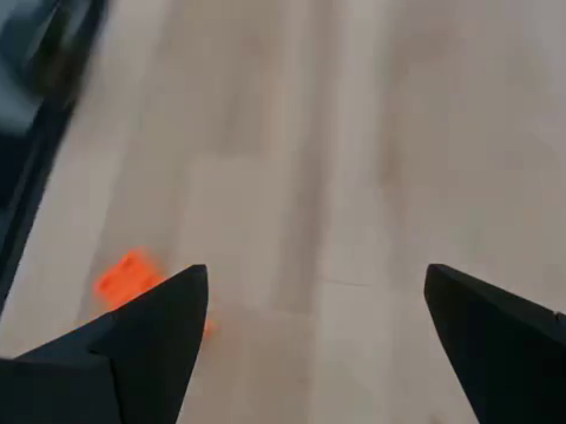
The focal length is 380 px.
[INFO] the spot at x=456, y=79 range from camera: 29.3cm.
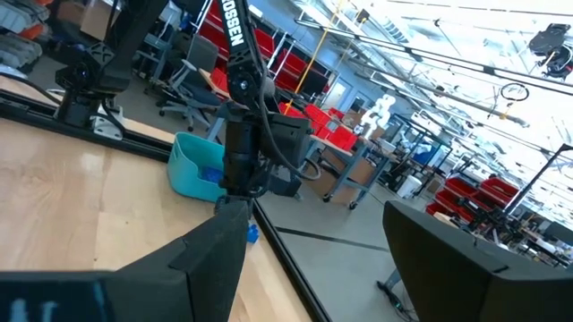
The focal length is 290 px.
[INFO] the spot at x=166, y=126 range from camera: 302.4cm.
